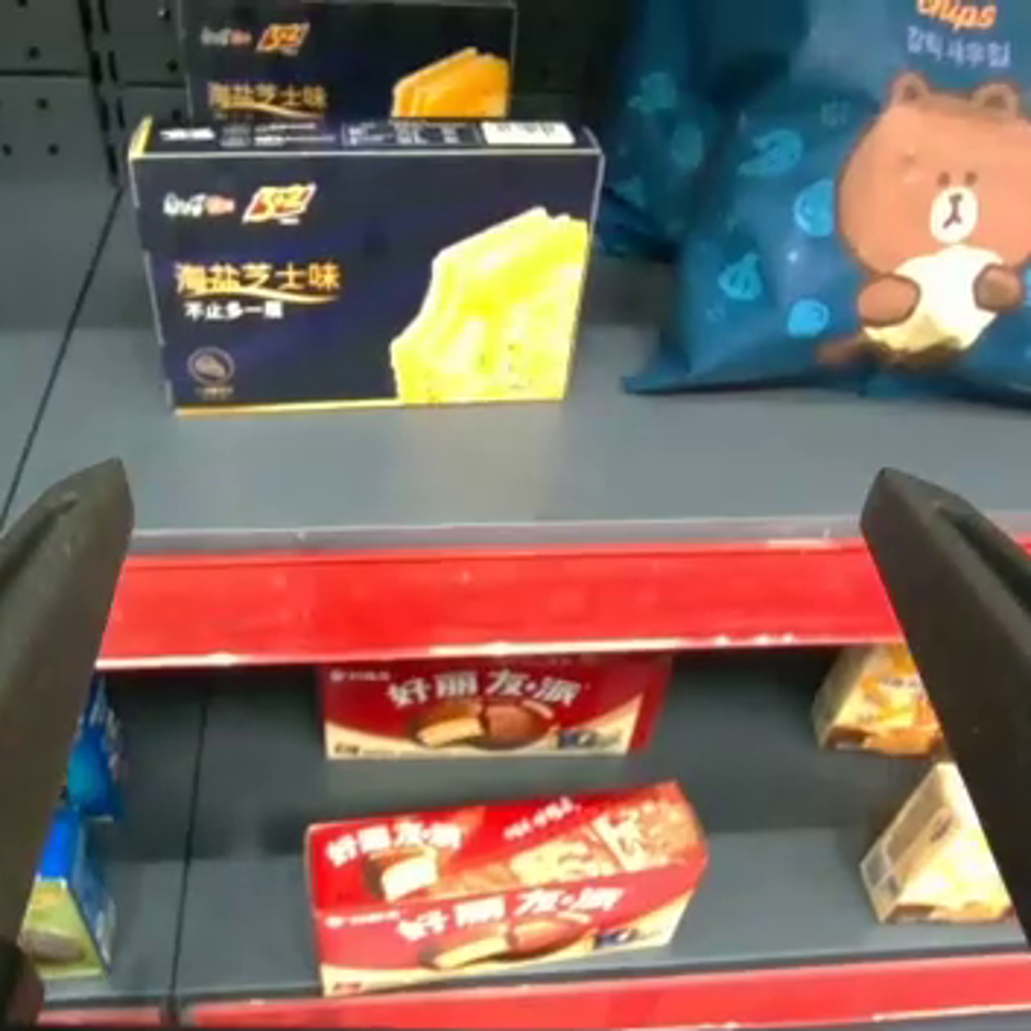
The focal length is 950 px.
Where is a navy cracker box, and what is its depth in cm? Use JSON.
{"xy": [366, 249], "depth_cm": 34.6}
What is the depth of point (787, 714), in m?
0.80
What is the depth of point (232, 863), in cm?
67.7
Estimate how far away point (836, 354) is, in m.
0.38
